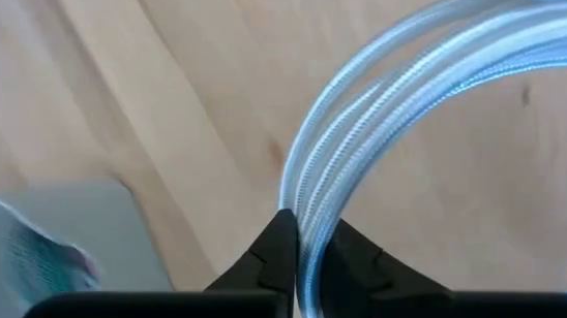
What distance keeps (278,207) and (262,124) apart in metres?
0.05

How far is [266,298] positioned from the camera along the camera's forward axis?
1.35 inches

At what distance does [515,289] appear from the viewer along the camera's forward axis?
188 mm

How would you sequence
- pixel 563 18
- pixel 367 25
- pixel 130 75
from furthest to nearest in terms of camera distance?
pixel 130 75
pixel 367 25
pixel 563 18

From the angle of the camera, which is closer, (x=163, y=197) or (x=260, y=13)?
(x=260, y=13)

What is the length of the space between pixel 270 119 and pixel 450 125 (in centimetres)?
9.5

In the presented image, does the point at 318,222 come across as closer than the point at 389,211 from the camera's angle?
Yes

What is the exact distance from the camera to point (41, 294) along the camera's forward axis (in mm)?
192

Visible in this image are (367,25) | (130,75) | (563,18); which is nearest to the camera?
(563,18)

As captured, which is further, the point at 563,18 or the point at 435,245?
the point at 435,245

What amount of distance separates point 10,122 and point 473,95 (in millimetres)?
284

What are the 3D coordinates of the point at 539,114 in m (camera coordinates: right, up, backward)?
(0.127, 0.022, -0.171)

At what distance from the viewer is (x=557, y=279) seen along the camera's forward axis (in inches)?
7.23

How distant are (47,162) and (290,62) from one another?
17.6 centimetres

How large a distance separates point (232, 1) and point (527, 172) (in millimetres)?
180

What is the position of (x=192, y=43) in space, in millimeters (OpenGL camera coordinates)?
(-52, 66, -189)

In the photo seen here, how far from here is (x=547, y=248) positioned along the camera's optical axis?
182 millimetres

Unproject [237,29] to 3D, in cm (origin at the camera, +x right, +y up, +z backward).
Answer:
(-2.6, 7.2, -18.4)

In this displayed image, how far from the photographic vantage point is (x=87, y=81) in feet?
0.66

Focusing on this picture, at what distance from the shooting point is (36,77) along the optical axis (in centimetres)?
20.7

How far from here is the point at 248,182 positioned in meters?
0.20

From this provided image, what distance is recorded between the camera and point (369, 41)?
17.6 centimetres

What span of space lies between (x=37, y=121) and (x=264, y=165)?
155 millimetres
